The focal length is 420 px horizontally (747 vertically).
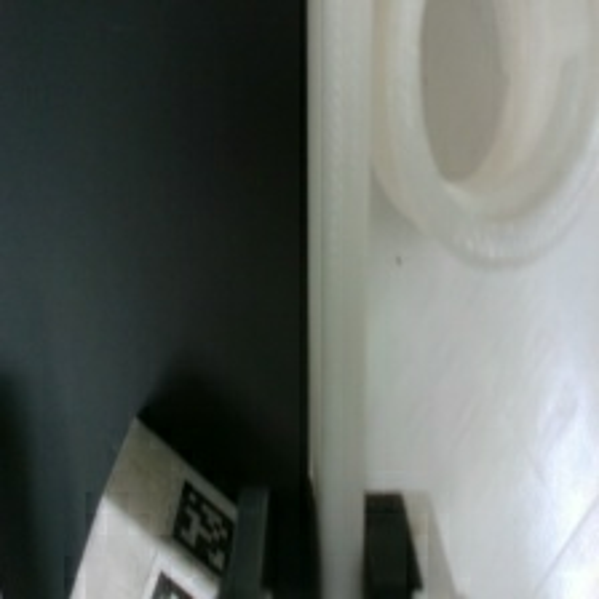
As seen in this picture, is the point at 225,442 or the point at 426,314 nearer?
the point at 426,314

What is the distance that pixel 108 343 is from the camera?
0.483 ft

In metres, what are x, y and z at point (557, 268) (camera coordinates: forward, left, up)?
(0.132, -0.079, 0.005)

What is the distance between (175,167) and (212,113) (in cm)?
1.6

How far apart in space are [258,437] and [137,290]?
0.051 meters

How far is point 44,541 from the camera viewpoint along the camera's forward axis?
0.513 ft

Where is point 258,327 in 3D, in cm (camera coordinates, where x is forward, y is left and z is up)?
(14.9, 1.6, -0.7)

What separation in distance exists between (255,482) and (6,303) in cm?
9.2

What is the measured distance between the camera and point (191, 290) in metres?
0.146

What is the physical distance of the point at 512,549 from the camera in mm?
144

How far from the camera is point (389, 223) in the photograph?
129 mm

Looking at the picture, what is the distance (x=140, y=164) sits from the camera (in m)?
0.139

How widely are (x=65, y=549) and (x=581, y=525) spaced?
0.609ft

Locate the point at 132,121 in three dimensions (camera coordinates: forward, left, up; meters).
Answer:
(0.137, 0.055, 0.032)

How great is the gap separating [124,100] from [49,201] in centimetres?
3.2

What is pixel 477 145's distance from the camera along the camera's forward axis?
0.408 ft

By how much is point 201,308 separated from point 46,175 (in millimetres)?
55

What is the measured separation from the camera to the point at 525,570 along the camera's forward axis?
0.146 meters

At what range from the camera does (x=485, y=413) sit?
137 millimetres
